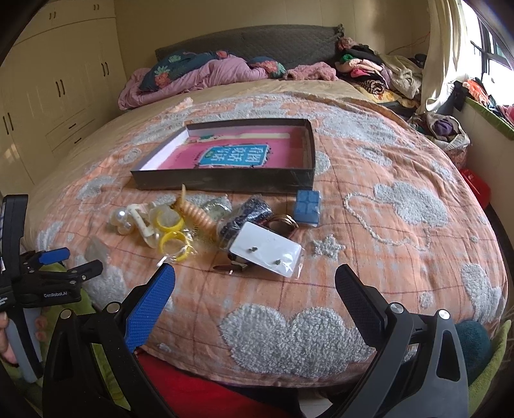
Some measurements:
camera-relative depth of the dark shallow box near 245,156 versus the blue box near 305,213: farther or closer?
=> farther
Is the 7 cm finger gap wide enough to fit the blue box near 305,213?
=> yes
